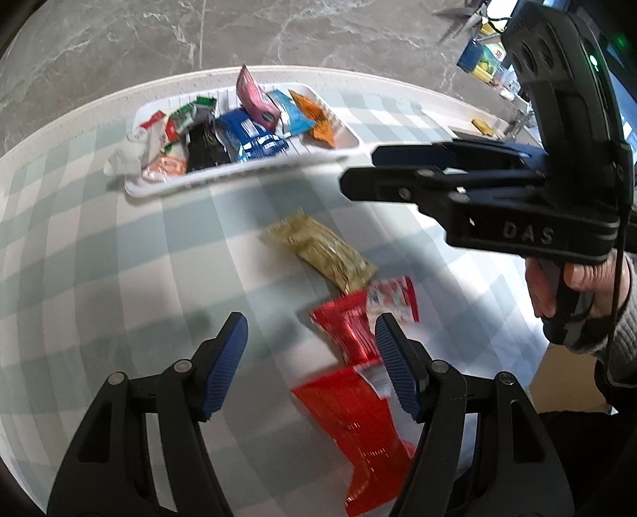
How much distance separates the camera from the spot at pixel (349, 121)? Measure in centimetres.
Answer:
Estimated at 36.3 centimetres.
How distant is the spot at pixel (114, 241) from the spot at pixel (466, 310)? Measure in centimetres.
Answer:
I'd say 37.0 centimetres.
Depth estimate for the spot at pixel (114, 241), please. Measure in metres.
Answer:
I'd say 0.178 metres.
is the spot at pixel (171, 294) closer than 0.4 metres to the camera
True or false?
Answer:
True
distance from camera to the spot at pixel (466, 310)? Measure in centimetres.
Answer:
Its depth is about 23.0 centimetres.
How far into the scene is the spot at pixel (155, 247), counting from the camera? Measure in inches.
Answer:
Around 7.4 inches.
